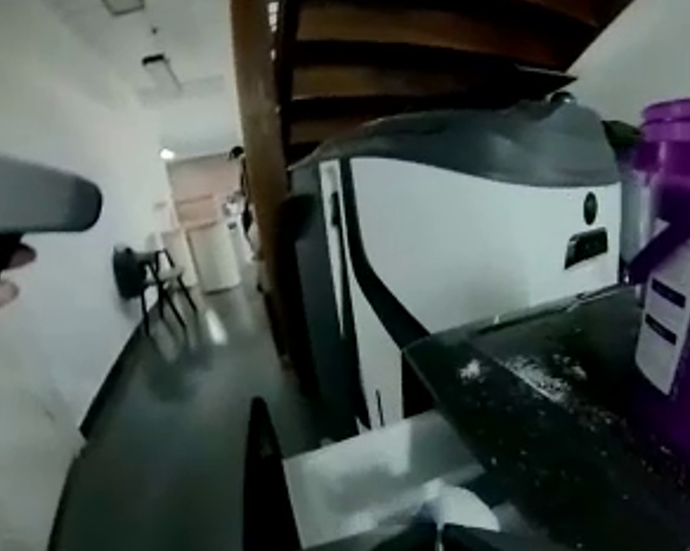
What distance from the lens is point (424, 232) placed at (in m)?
0.497

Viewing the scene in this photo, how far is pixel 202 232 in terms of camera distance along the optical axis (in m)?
3.785

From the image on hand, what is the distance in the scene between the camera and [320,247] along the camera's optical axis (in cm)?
74.4

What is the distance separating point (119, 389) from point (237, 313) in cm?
115.0

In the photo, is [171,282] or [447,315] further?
[171,282]

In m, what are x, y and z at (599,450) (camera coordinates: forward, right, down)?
(0.129, 0.121, 0.083)

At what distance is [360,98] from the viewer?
1471 millimetres

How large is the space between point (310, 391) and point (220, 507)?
0.671 meters

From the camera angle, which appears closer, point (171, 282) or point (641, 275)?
point (641, 275)

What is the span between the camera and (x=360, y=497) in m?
0.189

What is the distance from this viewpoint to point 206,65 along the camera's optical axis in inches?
147.66

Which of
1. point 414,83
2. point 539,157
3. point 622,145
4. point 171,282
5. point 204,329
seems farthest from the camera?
point 171,282

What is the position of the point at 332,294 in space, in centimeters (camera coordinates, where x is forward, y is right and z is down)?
(74.0, -2.7, 3.8)

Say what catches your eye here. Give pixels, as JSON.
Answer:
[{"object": "scoop", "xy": [459, 509]}]

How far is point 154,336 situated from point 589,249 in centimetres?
318.2

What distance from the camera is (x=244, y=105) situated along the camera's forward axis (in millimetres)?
1395

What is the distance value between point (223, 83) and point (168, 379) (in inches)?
140.38

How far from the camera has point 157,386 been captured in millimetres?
2094
